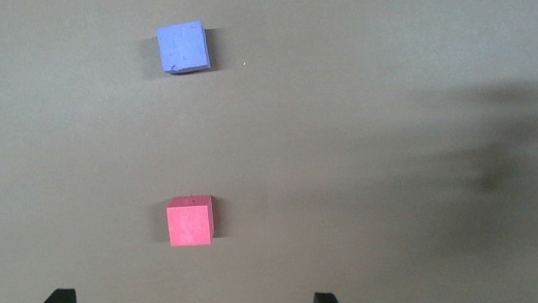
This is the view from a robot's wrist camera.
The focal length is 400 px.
How much is the width of the purple-blue cube located at (183, 48) (centimeters)? No need to be exact. Leave out the unit.
Answer: 6
How far is it from the pinkish-red cube located at (190, 211) over to the purple-blue cube located at (183, 48) (centimeters)? No need to be exact. Leave out the unit.
Answer: 22
Any idea how wide the pinkish-red cube located at (190, 211) is (centimeters)? No need to be exact. Leave out the unit.
Answer: 7
